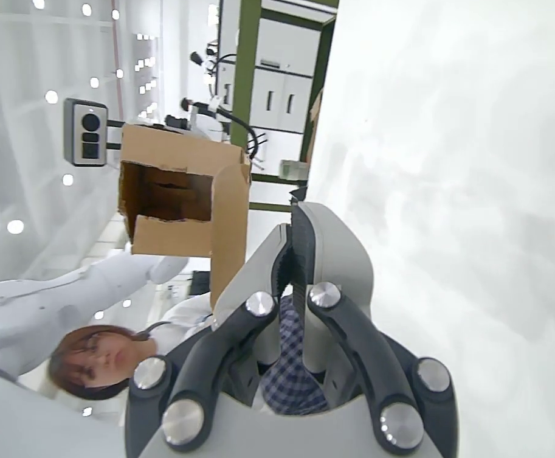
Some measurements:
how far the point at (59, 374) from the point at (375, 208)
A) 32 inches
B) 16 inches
A
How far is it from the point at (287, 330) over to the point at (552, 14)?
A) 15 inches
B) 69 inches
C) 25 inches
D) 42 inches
C
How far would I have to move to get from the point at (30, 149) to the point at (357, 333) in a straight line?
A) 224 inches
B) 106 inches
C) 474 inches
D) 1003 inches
A
